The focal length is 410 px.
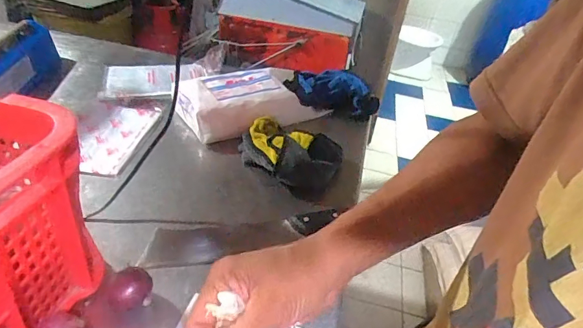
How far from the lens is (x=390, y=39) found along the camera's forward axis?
6.014 feet

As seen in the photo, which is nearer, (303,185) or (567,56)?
(567,56)

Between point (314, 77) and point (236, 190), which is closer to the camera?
point (236, 190)

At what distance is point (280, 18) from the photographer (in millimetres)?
1418

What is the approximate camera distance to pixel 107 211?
0.53 meters

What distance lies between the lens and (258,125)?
2.209ft

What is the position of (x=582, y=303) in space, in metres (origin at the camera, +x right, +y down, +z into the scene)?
(0.150, 0.072, 0.212)

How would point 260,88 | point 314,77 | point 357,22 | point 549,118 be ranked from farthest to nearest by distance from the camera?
1. point 357,22
2. point 314,77
3. point 260,88
4. point 549,118

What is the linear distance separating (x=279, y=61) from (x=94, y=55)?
689 mm

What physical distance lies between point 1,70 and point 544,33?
0.82 m

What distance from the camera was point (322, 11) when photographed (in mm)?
1403

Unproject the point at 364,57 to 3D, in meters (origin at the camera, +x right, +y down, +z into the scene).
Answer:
(0.318, -0.465, 1.778)

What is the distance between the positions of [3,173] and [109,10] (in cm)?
182.2

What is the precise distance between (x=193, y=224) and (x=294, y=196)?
0.15m

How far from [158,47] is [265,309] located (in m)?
2.25

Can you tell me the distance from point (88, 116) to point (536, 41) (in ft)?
2.13

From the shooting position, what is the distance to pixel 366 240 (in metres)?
0.33

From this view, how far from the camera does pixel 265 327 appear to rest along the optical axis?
0.27 meters

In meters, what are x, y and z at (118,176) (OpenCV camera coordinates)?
(-0.251, 0.019, 0.591)

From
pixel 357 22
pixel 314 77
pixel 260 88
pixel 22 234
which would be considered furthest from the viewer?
pixel 357 22

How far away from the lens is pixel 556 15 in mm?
297

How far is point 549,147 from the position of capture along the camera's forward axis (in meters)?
0.27

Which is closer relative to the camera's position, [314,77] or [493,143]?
[493,143]
